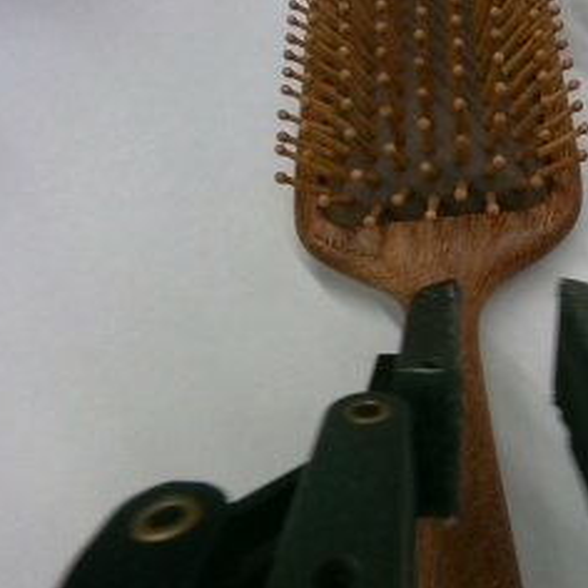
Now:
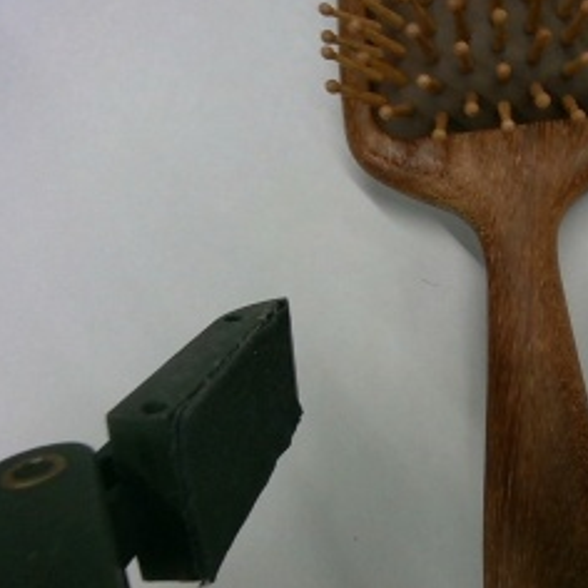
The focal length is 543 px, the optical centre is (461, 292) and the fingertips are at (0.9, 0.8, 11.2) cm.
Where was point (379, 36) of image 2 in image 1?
[327, 138]
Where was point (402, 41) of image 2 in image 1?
[346, 142]
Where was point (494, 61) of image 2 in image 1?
[422, 161]
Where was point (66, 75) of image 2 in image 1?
[55, 163]
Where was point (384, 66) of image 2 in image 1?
[331, 163]
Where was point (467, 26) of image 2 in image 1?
[401, 132]
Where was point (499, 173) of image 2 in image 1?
[426, 257]
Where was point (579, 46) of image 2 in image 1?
[500, 151]
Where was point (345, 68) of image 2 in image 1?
[299, 165]
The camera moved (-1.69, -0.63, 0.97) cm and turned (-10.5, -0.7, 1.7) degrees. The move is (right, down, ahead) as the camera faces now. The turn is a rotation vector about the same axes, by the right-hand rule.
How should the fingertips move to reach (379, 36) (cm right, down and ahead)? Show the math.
Match in image 1: (327, 138)
Lens distortion: small
Corrected for the turn = (327, 138) rotated by (10.5, 0.7, -1.7) degrees = (318, 28)
Shift in x = 318 - 379 = -61 px
Pixels from centre = 318 - 461 = -143 px
Depth = (focal length × move right - pixels from centre × move ahead) / shift = (543 × (-1.69) - (-143) × 0.97) / (-61) = (-917.67 - (-138.71)) / (-61) = -778.96 / (-61) = 12.8 cm
Right of the camera = (x - centre x) × depth / focal length = (379 - 461) × 12.8 / 543 = -1.9 cm
Down from the camera = (y - centre y) × depth / focal length = (36 - 292) × 12.8 / 543 = -6.0 cm
From the fingertips = (right, down, depth) - fingertips = (-1.9, -6.0, 12.8) - (0.9, 0.8, 11.2) = (-2.8, -6.8, 1.6) cm
Is that point where the fingertips would close? no
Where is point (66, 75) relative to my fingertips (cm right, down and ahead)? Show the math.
Match in image 1: (55, 163)
Lens distortion: small
Corrected for the turn = (55, 163) rotated by (10.5, 0.7, -1.7) degrees = (36, 67)
Shift in x = 36 - 66 = -30 px
Pixels from centre = 36 - 461 = -425 px
Depth = (focal length × move right - pixels from centre × move ahead) / shift = (543 × (-1.69) - (-425) × 0.97) / (-30) = (-917.67 - (-412.25)) / (-30) = -505.42 / (-30) = 16.8 cm
Right of the camera ≈ -12.4 cm
Down from the camera ≈ -6.8 cm
From the fingertips = (right, down, depth) - fingertips = (-12.4, -6.8, 16.8) - (0.9, 0.8, 11.2) = (-13.3, -7.6, 5.6) cm
Is that point where the fingertips would close? no
